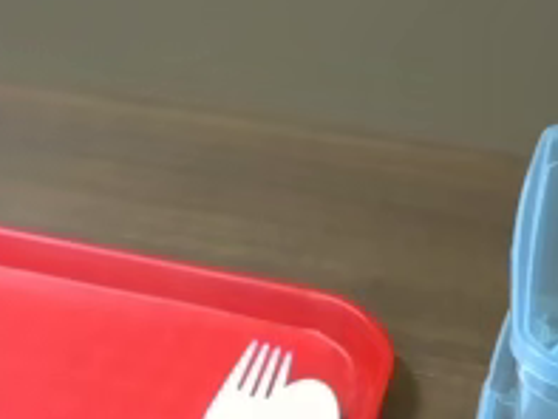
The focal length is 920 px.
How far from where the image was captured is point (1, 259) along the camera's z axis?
0.466 m

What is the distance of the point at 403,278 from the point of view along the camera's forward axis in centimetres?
47.1

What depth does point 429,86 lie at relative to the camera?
1.935ft

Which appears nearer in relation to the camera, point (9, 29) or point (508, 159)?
point (508, 159)

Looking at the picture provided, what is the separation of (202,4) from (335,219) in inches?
7.19

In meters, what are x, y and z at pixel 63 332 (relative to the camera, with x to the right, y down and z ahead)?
(-0.091, 0.053, 0.421)

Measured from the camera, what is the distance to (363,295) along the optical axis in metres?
0.455

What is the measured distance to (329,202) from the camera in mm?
540

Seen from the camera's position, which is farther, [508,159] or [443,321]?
[508,159]

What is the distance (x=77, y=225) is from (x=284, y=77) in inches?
7.12

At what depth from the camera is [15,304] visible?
1.445ft

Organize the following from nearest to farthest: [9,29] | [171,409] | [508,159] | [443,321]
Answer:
[171,409] → [443,321] → [508,159] → [9,29]

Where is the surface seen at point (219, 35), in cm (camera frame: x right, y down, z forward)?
(-3.6, -11.5, 61.7)

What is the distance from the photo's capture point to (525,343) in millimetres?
252

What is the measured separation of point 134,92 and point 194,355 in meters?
0.295

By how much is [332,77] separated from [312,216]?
0.125 metres

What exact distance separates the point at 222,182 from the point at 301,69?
10.5 centimetres

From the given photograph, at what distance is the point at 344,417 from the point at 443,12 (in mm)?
293

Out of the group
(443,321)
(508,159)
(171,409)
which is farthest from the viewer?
(508,159)

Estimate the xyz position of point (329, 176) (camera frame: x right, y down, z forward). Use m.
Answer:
(0.033, -0.020, 0.565)

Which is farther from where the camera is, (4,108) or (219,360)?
(4,108)

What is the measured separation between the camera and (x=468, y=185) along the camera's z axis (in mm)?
563

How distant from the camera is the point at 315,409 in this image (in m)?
0.362
